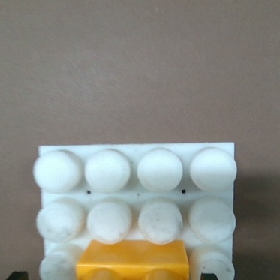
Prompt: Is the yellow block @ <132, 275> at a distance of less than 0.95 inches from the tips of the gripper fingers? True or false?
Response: true

